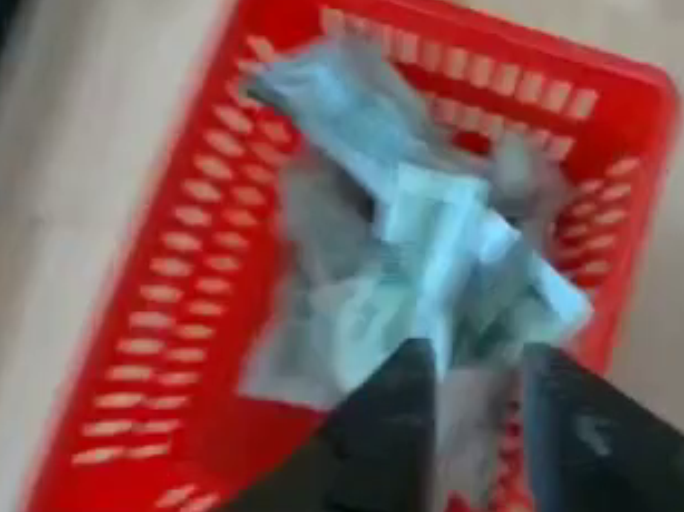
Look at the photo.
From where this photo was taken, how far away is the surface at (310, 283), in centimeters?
approximately 22 centimeters
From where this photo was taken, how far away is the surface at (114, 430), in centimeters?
approximately 19 centimeters
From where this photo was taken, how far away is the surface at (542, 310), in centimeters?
approximately 17 centimeters
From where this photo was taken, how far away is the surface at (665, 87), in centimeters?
approximately 16 centimeters
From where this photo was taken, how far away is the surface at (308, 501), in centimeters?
approximately 6 centimeters
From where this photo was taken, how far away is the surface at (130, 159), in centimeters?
approximately 24 centimeters
